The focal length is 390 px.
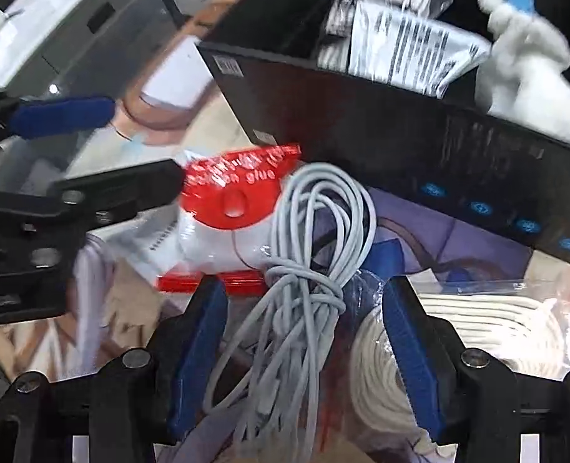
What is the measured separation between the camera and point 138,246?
0.179 meters

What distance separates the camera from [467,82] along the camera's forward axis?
0.539ft

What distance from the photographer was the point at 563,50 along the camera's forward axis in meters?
0.123

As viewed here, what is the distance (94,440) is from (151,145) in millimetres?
201

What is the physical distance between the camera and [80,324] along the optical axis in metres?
0.191

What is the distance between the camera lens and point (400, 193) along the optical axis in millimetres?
165

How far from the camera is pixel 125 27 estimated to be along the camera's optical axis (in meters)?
0.316

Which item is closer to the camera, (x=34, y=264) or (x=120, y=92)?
(x=34, y=264)

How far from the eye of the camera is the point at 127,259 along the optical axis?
179 mm

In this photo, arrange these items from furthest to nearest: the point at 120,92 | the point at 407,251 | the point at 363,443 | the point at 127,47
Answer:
the point at 127,47 → the point at 120,92 → the point at 407,251 → the point at 363,443

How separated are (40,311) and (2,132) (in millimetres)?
108

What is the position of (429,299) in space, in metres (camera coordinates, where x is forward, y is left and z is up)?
(0.148, -0.059, -0.029)

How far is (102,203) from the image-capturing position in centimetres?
11.5

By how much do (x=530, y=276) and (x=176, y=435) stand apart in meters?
0.148

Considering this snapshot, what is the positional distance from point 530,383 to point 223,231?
12.5 centimetres

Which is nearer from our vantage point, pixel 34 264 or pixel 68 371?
pixel 34 264

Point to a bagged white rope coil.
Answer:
[492, 339]

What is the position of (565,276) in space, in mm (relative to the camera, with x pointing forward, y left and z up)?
(135, -122, -23)
